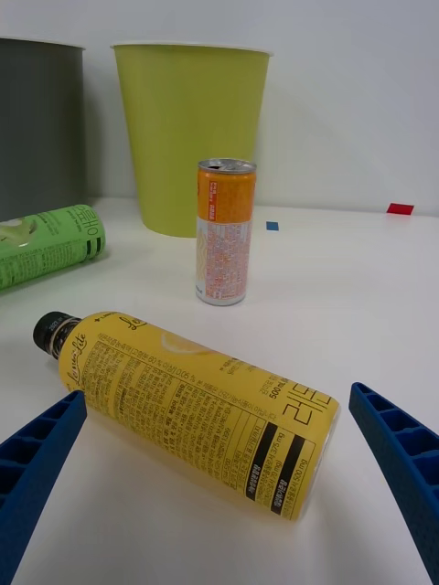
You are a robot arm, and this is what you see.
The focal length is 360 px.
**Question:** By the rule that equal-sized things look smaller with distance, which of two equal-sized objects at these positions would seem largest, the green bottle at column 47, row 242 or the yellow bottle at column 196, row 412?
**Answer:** the yellow bottle

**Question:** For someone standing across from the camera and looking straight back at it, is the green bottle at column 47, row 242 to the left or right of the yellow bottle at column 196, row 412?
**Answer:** right

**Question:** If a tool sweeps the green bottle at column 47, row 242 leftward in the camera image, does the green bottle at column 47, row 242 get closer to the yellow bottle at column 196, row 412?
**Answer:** no

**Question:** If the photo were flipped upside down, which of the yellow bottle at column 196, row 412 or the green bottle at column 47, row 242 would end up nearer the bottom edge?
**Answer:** the green bottle

